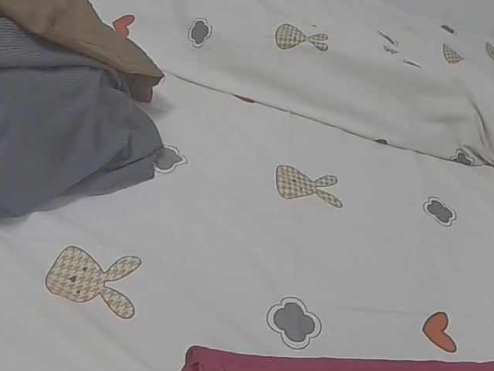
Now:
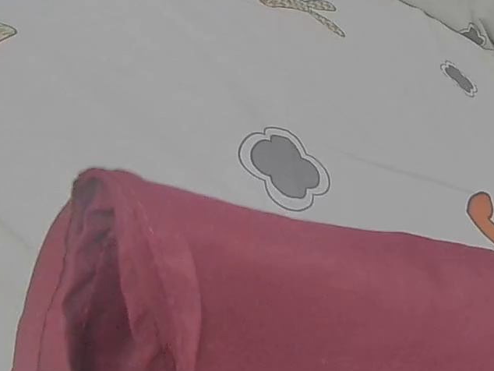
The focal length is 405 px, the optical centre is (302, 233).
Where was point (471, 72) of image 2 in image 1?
[453, 200]
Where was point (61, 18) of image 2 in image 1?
[161, 241]
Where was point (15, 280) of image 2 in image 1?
out of view
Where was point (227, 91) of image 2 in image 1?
[260, 278]
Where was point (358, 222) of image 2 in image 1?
[338, 350]
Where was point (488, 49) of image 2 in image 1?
[477, 166]
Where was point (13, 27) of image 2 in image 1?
[136, 252]
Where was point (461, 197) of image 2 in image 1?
[421, 320]
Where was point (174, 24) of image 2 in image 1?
[226, 233]
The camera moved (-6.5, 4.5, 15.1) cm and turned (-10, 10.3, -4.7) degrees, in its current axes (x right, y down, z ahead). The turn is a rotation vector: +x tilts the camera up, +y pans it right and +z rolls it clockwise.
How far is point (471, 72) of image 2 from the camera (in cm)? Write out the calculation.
Match in image 1: (453, 200)
Lens distortion: too large to triangulate
Depth ≈ 39.6 cm
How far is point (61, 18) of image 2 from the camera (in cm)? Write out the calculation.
Match in image 1: (161, 241)
Lens distortion: too large to triangulate
Depth ≈ 17.5 cm
